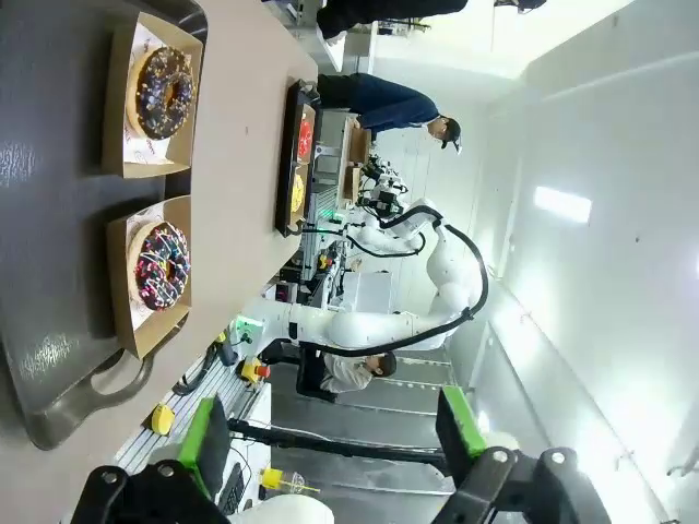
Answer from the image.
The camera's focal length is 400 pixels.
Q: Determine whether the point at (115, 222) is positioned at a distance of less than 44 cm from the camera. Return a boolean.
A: true
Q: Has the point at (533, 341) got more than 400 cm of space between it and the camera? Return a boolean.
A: false
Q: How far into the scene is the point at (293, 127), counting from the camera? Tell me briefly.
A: The camera is 84.8 cm from the point at (293, 127).
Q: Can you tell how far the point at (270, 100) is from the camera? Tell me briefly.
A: Its depth is about 72.1 cm.
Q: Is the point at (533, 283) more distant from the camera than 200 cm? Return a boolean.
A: true
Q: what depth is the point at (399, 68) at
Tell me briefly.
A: 386.8 cm or so.
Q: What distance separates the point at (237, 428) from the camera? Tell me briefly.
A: 84.0 cm, roughly.
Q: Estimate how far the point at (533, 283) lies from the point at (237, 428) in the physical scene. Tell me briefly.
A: roughly 291.1 cm
